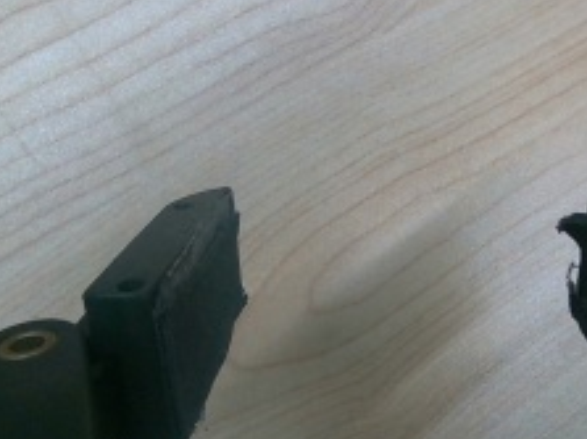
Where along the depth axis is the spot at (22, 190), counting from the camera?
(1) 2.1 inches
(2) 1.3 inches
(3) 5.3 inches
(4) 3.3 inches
(3) 5.3 inches
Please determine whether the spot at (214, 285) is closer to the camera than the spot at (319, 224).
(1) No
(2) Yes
(2) Yes
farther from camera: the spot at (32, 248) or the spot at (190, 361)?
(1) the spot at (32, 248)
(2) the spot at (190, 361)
(1) the spot at (32, 248)
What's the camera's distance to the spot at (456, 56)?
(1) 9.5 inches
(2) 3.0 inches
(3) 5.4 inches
(3) 5.4 inches
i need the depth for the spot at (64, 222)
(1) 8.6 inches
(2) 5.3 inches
(2) 5.3 inches
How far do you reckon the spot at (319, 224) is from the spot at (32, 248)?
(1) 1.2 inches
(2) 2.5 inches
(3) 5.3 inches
(2) 2.5 inches
